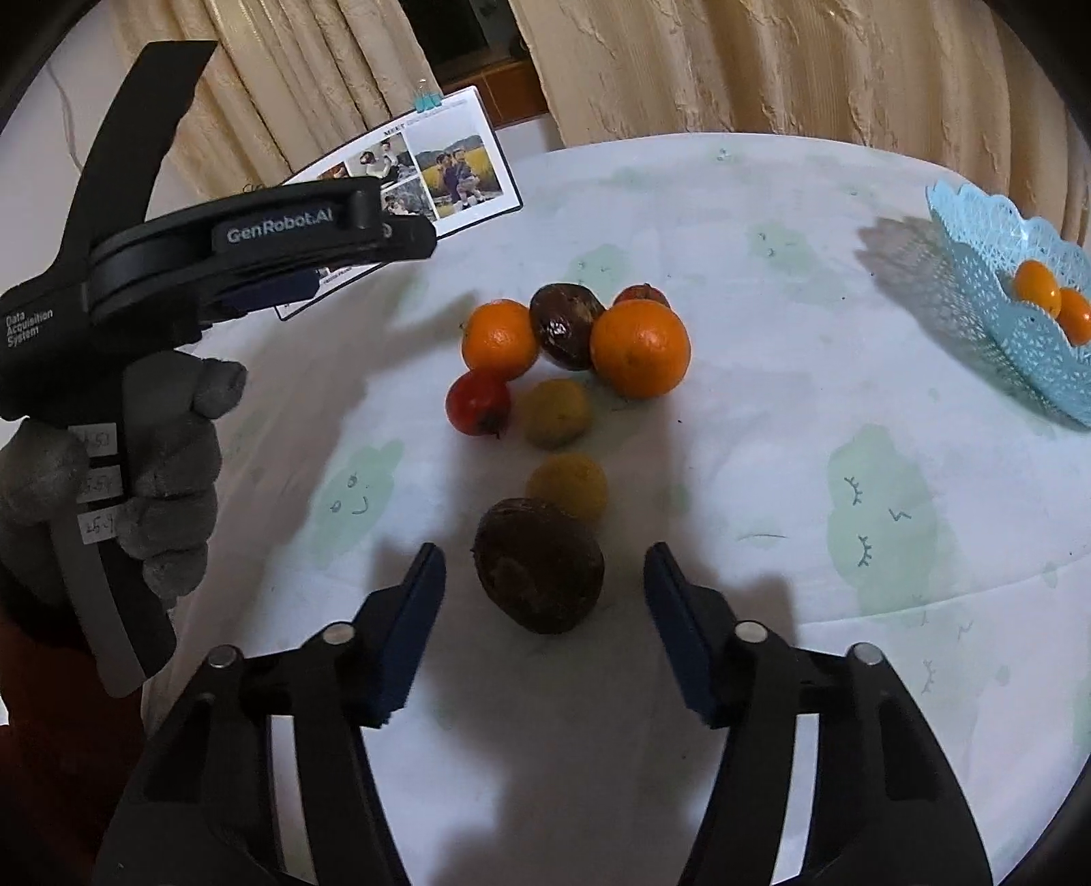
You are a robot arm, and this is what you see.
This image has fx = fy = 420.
Tell me the distance between the camera and the red tomato. [cm] Just the number.
=> 17
What gripper opening do I need for the red tomato, in cm? Just the number.
=> 3
